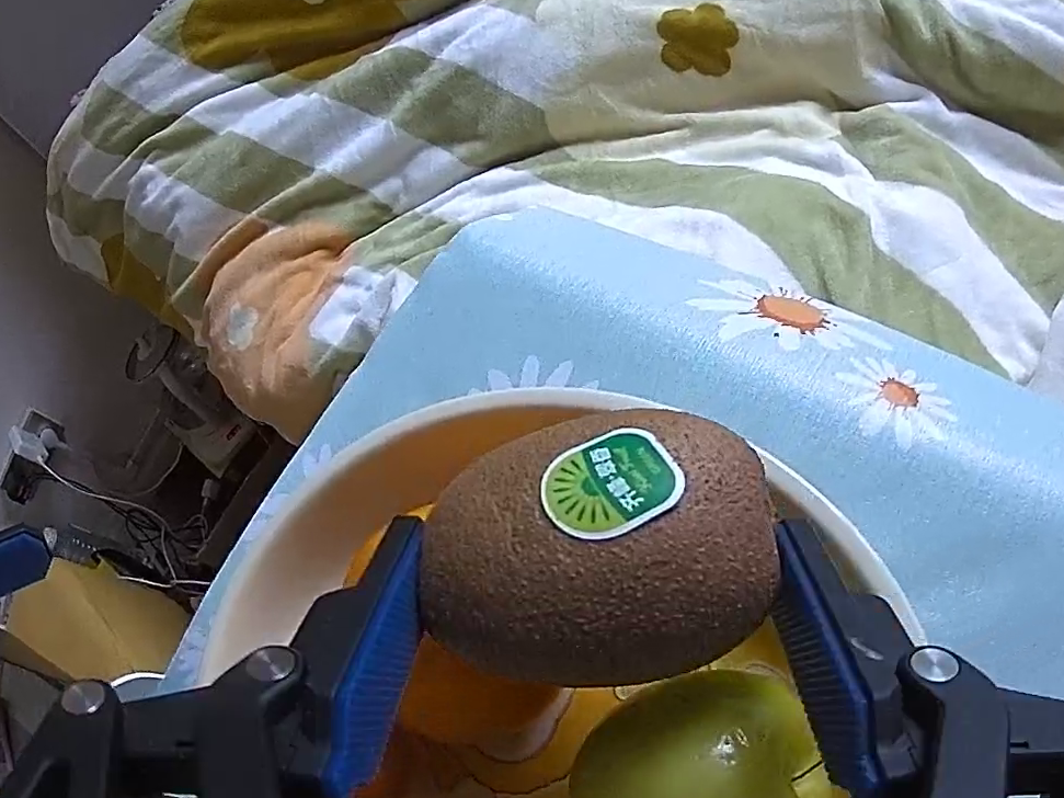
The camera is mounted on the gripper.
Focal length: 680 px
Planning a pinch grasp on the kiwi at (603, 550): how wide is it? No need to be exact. roughly 6 centimeters
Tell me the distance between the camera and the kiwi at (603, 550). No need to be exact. The depth is 9 centimeters.
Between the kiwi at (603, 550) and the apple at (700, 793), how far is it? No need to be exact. I'd say 5 centimeters.
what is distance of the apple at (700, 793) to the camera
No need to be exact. I'd say 10 centimeters.
